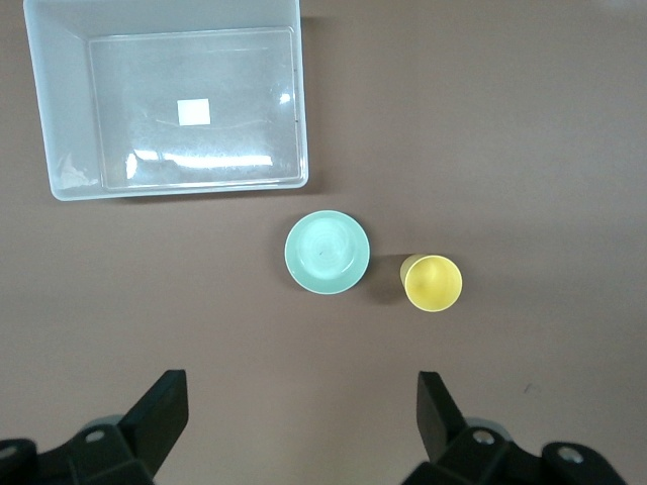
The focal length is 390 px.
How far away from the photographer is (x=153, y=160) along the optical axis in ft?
1.88

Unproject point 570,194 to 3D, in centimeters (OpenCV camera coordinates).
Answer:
(36.9, -7.9, 58.9)

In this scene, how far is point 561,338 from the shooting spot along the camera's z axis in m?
0.62

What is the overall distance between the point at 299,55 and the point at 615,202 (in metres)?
0.51

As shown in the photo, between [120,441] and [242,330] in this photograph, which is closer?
[120,441]

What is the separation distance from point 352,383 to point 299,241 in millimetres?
242

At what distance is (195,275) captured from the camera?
0.60 m

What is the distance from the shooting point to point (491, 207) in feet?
1.94

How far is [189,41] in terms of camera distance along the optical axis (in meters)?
0.55

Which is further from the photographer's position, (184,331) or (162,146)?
(184,331)

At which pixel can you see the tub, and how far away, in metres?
[173, 106], 0.564 metres

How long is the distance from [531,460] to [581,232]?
0.60 metres

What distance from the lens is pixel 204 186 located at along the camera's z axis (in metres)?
0.58

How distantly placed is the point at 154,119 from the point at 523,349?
664 mm

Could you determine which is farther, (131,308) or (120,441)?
(131,308)

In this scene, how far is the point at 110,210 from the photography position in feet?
1.91

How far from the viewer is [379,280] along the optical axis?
1.978ft

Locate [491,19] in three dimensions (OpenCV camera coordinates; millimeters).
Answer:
(236, -325, 555)
